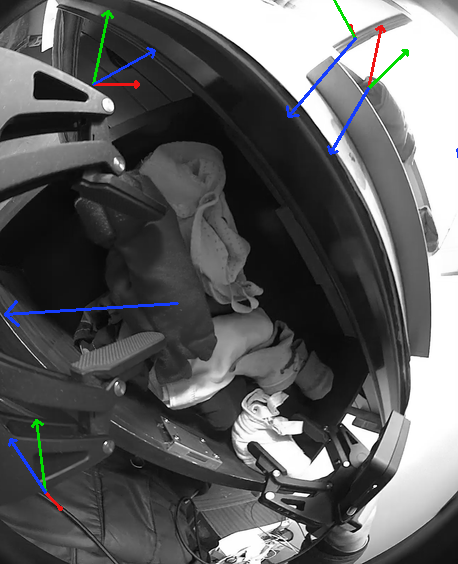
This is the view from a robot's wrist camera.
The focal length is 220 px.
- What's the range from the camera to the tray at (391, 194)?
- 10.5 cm
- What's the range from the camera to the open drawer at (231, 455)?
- 19.1 cm
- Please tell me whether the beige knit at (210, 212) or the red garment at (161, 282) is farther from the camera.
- the beige knit
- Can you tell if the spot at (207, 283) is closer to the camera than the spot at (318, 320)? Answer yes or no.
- yes
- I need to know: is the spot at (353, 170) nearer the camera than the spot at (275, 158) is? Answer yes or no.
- yes
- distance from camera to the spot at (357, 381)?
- 25.7 cm
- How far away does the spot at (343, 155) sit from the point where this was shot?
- 8.6 cm
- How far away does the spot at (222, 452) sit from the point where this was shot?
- 18.9 cm
